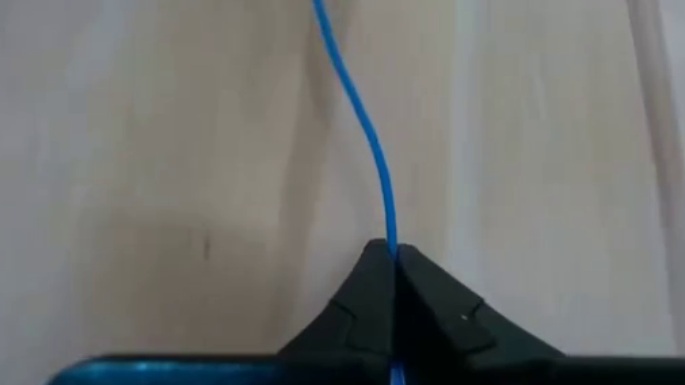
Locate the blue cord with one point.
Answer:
[391,247]

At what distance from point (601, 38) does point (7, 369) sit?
0.179 m

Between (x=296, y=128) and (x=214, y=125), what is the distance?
0.063 feet

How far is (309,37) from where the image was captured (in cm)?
11.6

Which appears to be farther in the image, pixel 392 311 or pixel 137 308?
pixel 137 308

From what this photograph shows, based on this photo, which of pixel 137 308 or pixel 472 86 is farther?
pixel 472 86

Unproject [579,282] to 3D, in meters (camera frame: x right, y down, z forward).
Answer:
(0.063, 0.024, 0.115)

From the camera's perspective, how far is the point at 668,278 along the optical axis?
4.79 inches

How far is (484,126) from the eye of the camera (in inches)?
4.76

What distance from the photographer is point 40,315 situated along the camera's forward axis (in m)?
0.087

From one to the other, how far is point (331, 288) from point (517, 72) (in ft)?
0.275

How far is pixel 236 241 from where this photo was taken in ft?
0.324

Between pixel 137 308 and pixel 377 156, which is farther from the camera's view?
pixel 377 156

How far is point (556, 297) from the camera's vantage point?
4.43 inches

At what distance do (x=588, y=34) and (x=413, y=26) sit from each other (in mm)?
61

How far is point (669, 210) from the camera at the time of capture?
12.8 centimetres

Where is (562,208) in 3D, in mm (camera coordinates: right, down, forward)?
(61, 4, 120)

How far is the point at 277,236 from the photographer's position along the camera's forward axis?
0.101m
